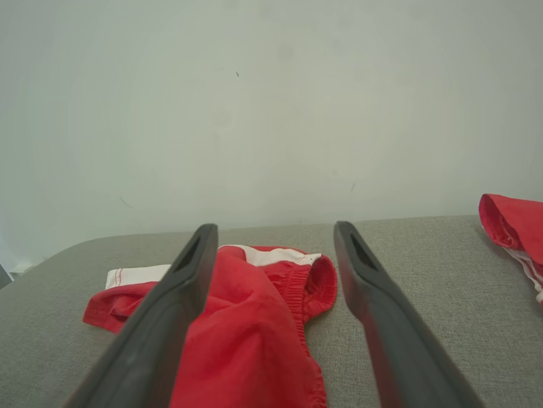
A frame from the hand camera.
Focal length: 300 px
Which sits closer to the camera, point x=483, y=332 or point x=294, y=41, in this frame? point x=483, y=332
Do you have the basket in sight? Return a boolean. false
